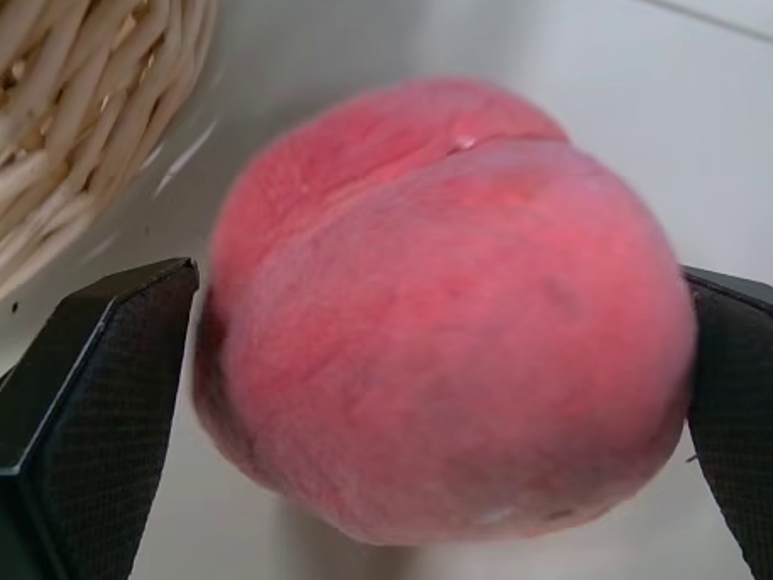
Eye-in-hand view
**What's the minimum gripper opening that fits around the peach at pixel column 442, row 308, in centimetres?**
6.3 centimeters

**If I'm looking through this camera, how far away is the peach at pixel column 442, row 308, in centimetres?**
7.0 centimeters

